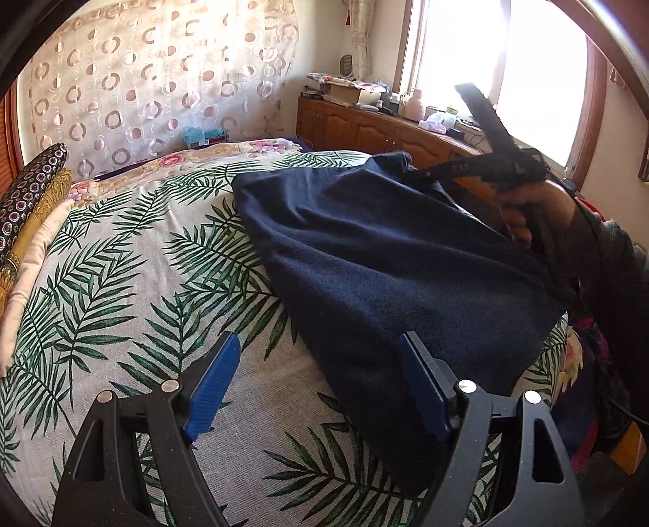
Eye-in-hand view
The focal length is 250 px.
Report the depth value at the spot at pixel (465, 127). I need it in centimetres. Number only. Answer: 112.8
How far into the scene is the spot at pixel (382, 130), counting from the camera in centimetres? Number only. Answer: 128.3
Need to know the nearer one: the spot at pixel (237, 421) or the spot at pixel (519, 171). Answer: spot at pixel (237, 421)
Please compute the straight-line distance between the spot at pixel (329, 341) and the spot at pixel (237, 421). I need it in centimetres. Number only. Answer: 6.7
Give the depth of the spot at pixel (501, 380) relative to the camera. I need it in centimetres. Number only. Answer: 11.4
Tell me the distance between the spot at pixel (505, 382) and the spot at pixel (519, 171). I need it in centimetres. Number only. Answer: 19.6
